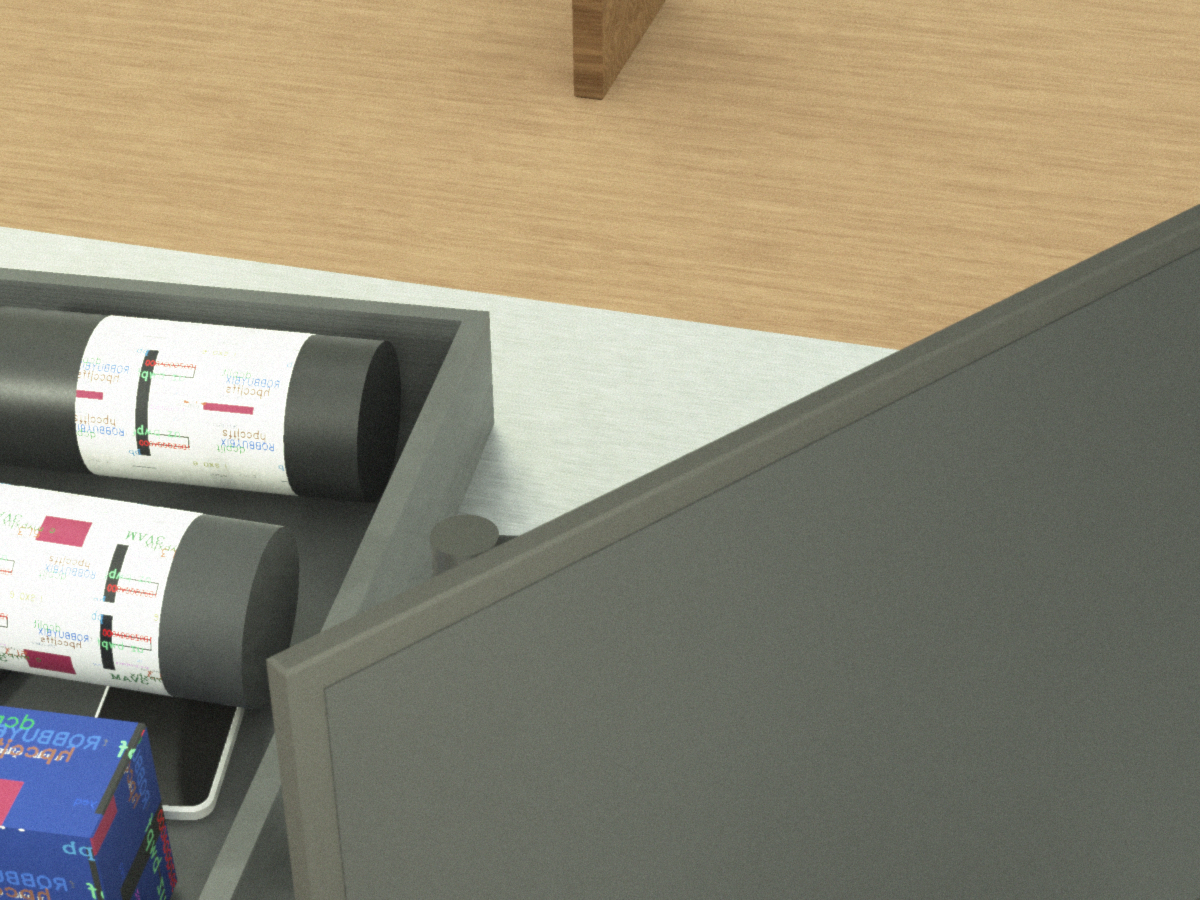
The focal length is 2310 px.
Operator: the camera and the point at 600,838 less than 1000 millimetres apart? Write 1 for yes and 0 for no.
Robot: 1
Operator: The point at 221,471 is how far from the point at 600,838, in mm? Reply in plain English.
Robot: Estimated: 665 millimetres.
Operator: If you measured straight from the point at 1148,819 to the point at 164,527 with a ruler, what would you get, in mm? Reply in plain English.
Robot: Straight line: 488 millimetres.
Operator: Depth reading at the point at 221,471, in mm? Reply in plain English.
Robot: The point at 221,471 sits about 1230 millimetres away.
